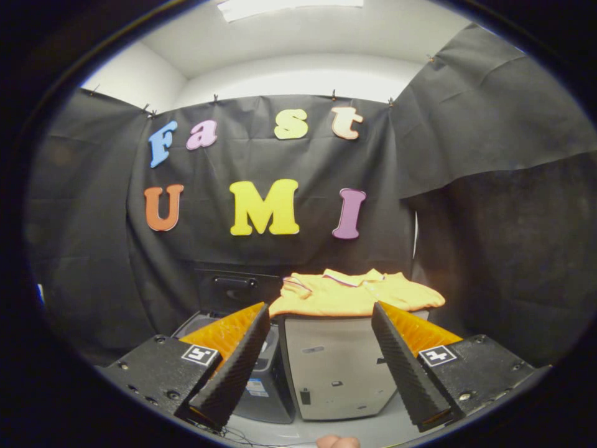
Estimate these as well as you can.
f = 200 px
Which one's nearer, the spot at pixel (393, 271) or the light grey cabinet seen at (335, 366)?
The light grey cabinet seen at (335, 366) sits closer.

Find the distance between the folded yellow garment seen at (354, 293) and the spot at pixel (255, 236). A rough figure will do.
I get 68 centimetres.

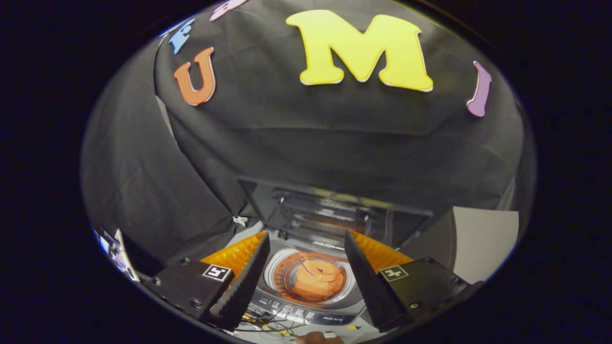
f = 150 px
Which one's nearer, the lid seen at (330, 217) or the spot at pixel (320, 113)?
The lid seen at (330, 217) sits closer.

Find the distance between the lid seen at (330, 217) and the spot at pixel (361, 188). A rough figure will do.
I get 47 centimetres.

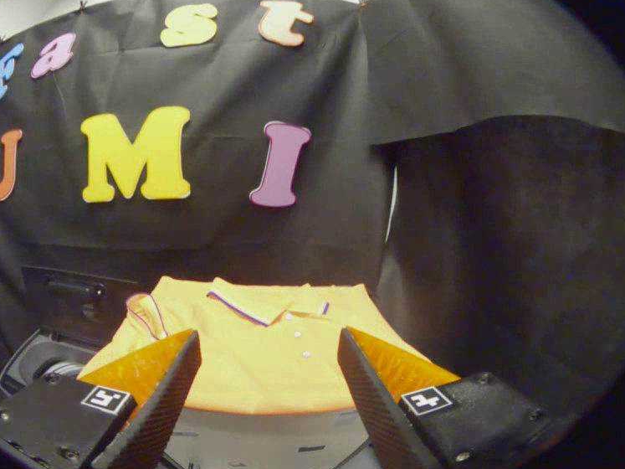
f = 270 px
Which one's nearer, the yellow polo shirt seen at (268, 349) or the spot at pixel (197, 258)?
The yellow polo shirt seen at (268, 349) sits closer.

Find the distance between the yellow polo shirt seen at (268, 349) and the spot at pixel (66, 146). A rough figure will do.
I get 90 centimetres.

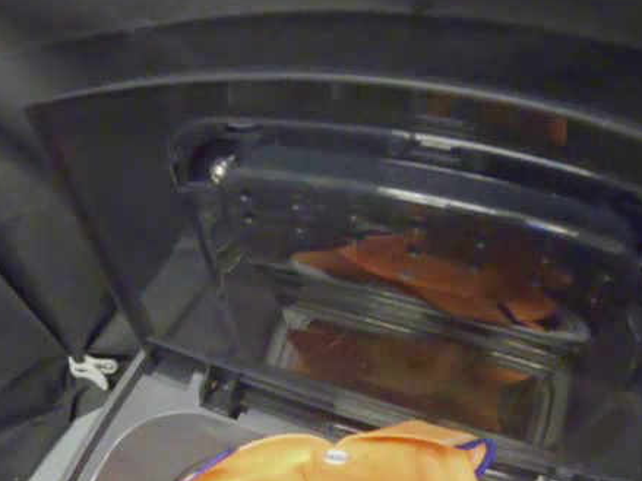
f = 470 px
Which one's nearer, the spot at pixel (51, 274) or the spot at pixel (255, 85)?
The spot at pixel (255, 85) sits closer.

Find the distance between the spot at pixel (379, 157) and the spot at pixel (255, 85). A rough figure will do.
I get 4 centimetres.

